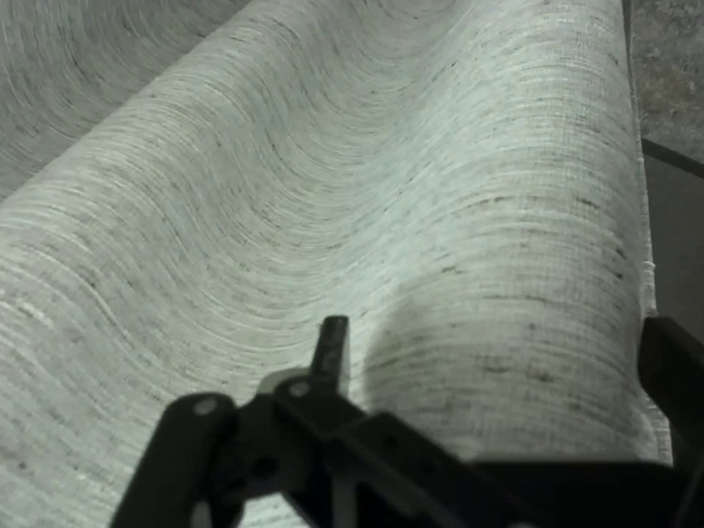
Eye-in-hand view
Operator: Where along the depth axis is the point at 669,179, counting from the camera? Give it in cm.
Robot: 143 cm
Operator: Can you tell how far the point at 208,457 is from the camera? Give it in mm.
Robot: 98 mm
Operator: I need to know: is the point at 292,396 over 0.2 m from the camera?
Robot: no
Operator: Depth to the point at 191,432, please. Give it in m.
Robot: 0.10 m
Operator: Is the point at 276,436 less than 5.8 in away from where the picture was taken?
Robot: yes
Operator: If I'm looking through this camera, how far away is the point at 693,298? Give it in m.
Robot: 1.68 m
